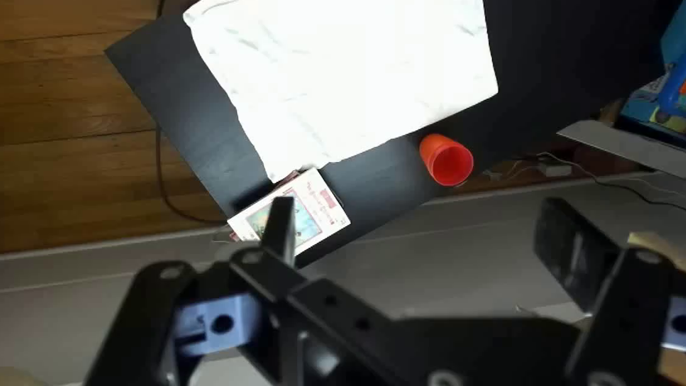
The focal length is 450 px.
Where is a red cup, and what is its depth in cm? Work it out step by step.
Pixel: (447, 157)
Edge pixels: (419, 148), (469, 173)
Size in pixels = sqrt((469 - 419)^2 + (173 - 148)^2) = 56 px
Physical size ≈ 10.1 cm
Depth = focal length * physical size / size in pixels = 450 * 10.1 / 56 = 81.2 cm
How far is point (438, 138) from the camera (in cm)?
83.2
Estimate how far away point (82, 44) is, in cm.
118.0
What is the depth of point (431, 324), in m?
0.094
